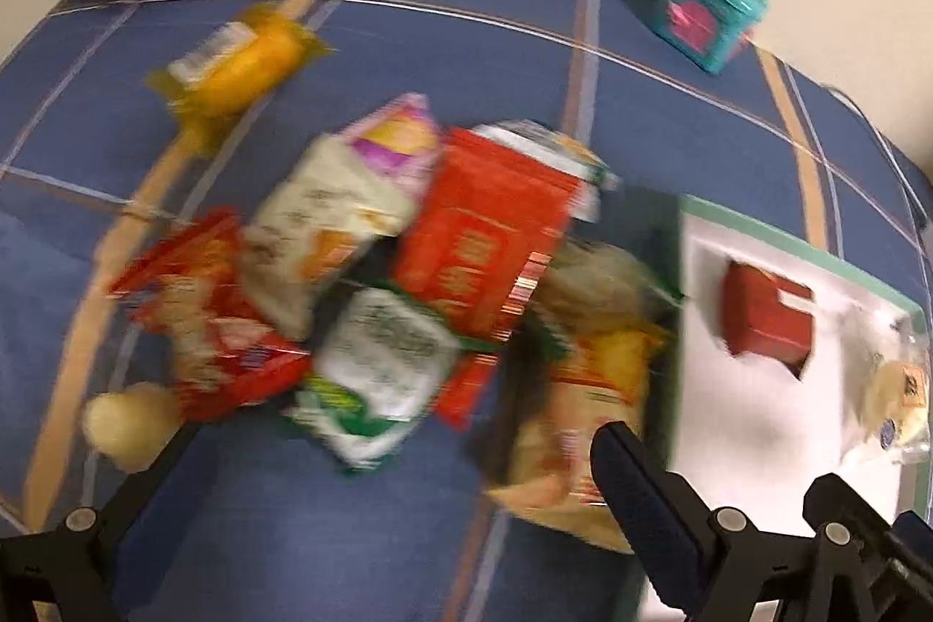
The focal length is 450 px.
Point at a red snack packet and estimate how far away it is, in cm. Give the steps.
Pixel: (495, 216)
Edges: (420, 213), (545, 267)
Span in pixels = √((545 − 420)² + (267 − 213)²) = 136 px
Physical span ≈ 5.6 cm
Distance from the camera = focal length × physical span ÷ span in pixels = 450 × 5.6 ÷ 136 = 18.5 cm
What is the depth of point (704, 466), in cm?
17.3
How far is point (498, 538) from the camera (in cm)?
16.9
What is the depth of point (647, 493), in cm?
7.5
